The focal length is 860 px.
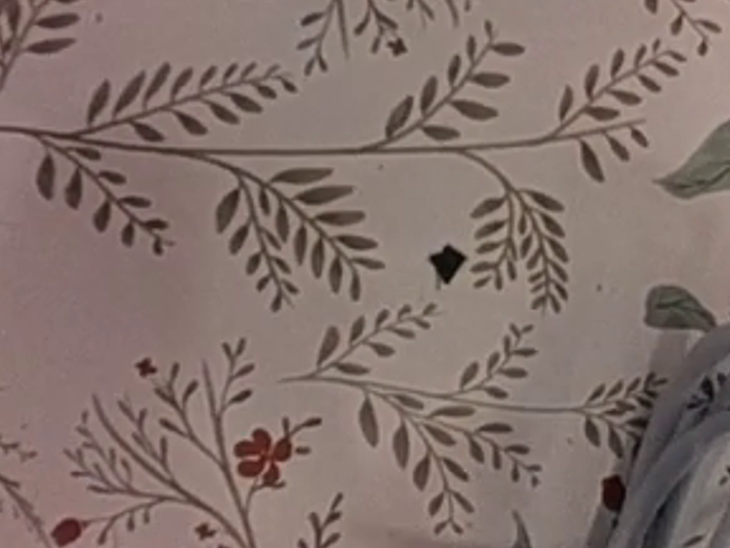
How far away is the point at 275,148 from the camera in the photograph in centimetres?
19.3

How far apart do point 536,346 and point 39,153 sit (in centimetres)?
12.3

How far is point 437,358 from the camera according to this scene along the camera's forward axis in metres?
0.198

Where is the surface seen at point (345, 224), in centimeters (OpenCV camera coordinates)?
(-0.4, -1.1, 19.5)

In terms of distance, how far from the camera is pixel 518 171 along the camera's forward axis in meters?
0.198

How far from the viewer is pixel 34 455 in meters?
0.191

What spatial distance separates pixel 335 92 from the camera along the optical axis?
193 mm

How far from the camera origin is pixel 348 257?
19.5 cm

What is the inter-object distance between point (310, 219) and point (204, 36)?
4.8 centimetres

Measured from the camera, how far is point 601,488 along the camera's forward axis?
204mm

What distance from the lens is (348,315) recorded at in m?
0.196

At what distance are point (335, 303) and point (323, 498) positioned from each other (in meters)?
0.046

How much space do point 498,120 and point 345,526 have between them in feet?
0.333

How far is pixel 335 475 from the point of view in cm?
19.8

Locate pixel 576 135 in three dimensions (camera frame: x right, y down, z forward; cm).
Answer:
(5.0, -3.3, 19.9)

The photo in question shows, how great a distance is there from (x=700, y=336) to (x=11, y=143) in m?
0.172

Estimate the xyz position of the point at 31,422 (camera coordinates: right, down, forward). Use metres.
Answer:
(-0.078, 0.035, 0.190)

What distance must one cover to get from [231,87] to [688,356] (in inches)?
4.96
